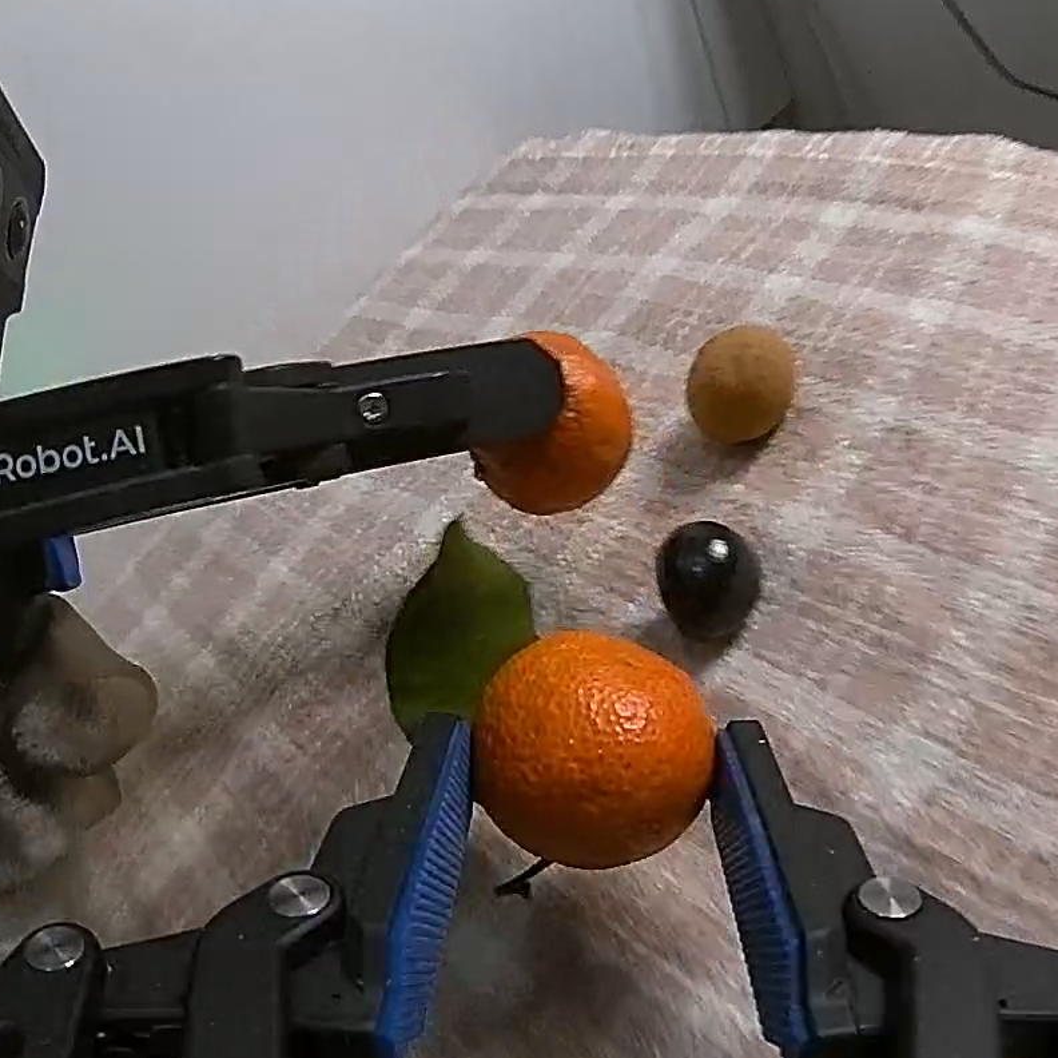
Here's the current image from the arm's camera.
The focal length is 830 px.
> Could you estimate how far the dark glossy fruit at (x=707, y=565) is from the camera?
Around 16.6 cm
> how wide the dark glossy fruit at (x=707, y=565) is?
Around 2.1 cm
